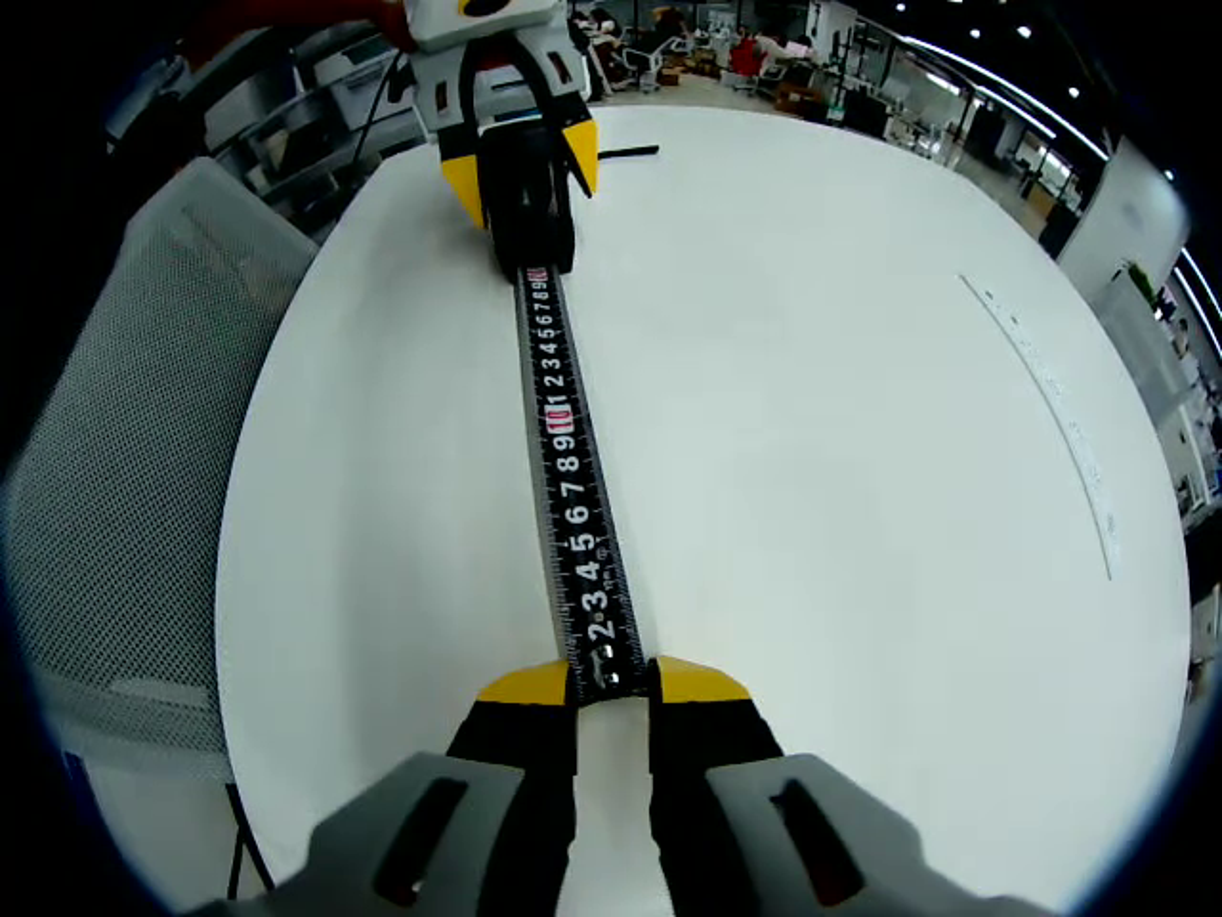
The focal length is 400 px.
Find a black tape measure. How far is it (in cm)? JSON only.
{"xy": [587, 583], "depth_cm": 12.5}
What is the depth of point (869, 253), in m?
0.23
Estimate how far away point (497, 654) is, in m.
0.13
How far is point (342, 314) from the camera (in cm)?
21.0
